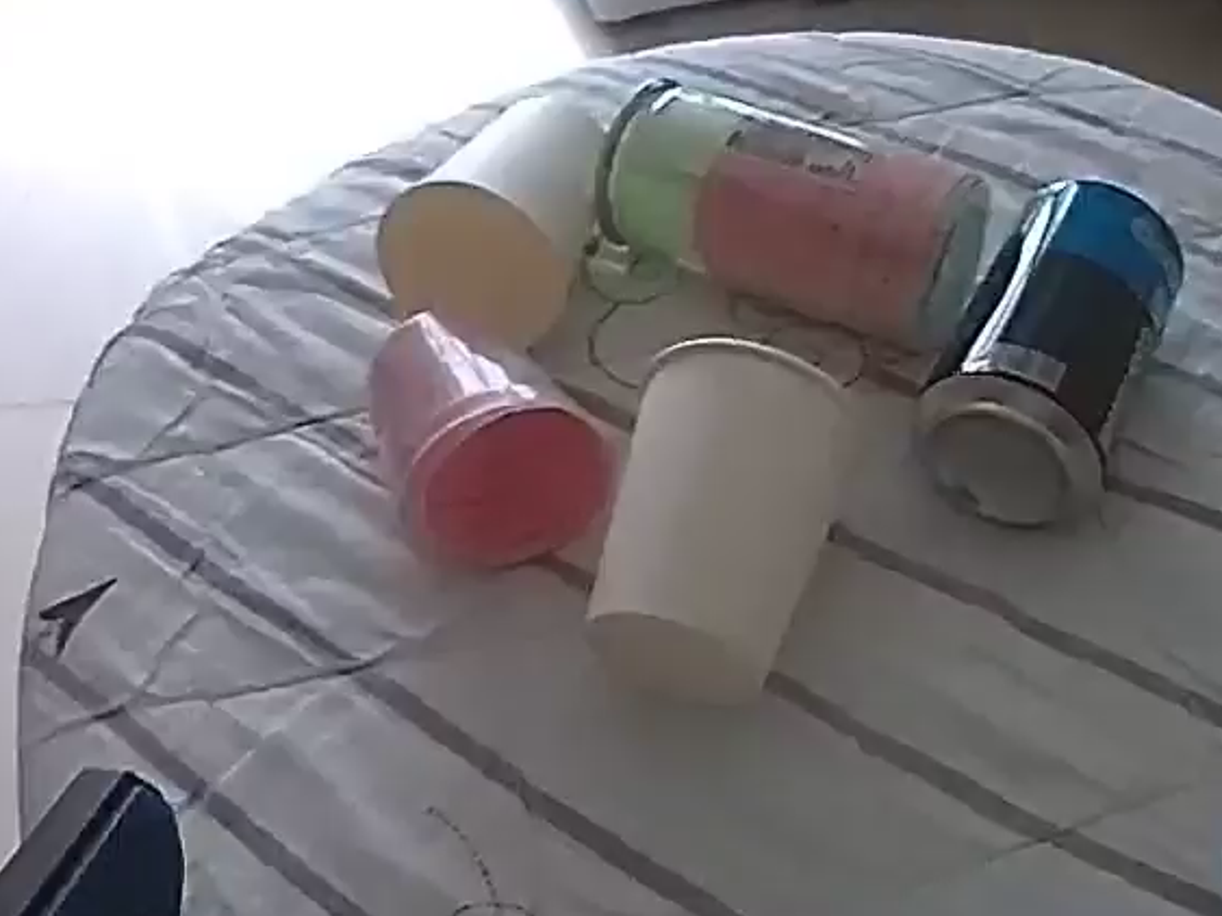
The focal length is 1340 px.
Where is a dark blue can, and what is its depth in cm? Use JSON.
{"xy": [1021, 417], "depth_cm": 38.3}
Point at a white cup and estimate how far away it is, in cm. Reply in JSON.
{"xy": [730, 476], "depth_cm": 36.7}
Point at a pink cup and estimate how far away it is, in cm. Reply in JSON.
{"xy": [502, 467], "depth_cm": 39.4}
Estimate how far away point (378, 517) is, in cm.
43.0
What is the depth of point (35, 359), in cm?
151.7
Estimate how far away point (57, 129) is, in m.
1.883
